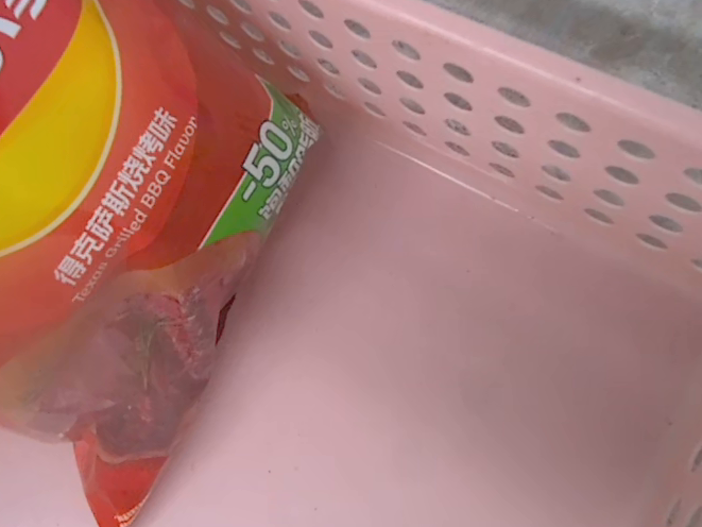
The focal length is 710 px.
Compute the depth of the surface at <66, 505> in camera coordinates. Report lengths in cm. 25
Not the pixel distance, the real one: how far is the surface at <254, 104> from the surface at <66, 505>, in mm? 149
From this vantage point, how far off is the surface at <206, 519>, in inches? 9
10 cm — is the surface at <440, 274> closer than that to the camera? No
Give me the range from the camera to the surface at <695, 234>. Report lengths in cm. 19
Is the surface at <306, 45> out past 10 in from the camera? No
